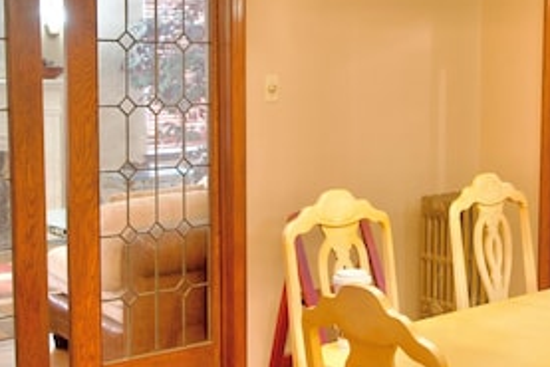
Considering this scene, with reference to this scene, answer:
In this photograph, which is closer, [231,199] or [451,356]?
[451,356]

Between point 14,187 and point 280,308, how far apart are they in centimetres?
126

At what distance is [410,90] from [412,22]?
0.32 m

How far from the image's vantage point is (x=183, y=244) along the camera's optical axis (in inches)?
169

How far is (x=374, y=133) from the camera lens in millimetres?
4700

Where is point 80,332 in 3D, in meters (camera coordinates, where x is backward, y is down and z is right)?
(-4.03, 0.57, -0.74)

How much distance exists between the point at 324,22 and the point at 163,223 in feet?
3.70

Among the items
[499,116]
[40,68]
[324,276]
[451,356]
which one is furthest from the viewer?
[499,116]

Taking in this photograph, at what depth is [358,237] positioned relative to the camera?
9.90 ft

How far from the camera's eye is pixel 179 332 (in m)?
4.31

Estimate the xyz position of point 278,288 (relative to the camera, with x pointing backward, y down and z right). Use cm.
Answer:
(-445, 46, 2)

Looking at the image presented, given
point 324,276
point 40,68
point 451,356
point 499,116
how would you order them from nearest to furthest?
point 451,356
point 324,276
point 40,68
point 499,116

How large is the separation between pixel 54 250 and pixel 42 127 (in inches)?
37.7

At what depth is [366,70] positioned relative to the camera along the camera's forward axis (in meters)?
4.64

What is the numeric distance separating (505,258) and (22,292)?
1.77 metres

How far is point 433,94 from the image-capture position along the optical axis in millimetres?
4887

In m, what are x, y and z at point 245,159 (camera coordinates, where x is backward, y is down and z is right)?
(-4.26, -0.10, -0.12)

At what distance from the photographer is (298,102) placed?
442 cm

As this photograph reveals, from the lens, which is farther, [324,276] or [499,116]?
[499,116]

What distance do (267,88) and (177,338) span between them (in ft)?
3.65

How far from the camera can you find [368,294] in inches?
68.7

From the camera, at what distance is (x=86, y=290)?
13.2ft

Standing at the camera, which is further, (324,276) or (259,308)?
(259,308)
